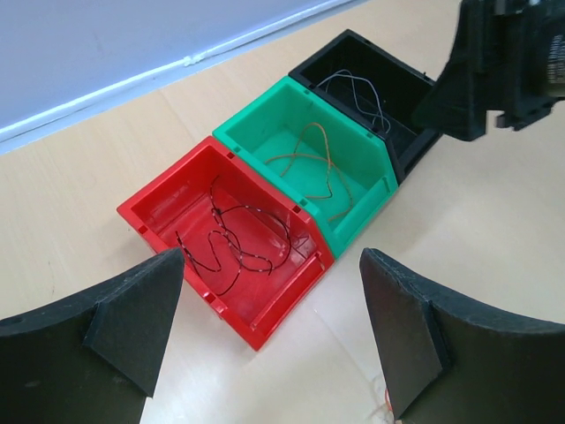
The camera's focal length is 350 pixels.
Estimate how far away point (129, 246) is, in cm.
37.8
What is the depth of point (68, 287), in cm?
35.4
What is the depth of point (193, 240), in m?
0.383
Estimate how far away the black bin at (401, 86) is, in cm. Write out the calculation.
Physical span ≈ 18.0 cm
Edge pixels: (327, 44), (430, 146)
Span in pixels = √((430 - 327)² + (146 - 44)²) = 145 px
Distance = focal length × physical span / span in pixels = 350 × 18.0 / 145 = 43.4 cm
